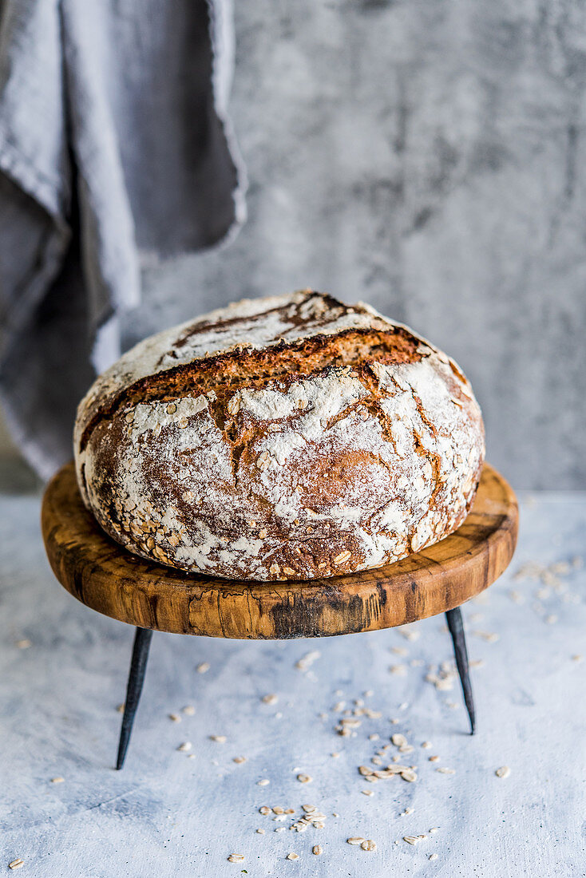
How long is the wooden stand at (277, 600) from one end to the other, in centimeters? Roughly 24.1cm at its longest.
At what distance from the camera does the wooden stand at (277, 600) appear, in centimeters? About 59.3cm from the camera.
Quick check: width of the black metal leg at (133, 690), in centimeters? Something like 0.9cm.
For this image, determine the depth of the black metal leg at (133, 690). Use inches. Somewhere near 25.5in.
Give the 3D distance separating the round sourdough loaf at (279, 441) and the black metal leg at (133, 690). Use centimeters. My estimate is 17.8cm.
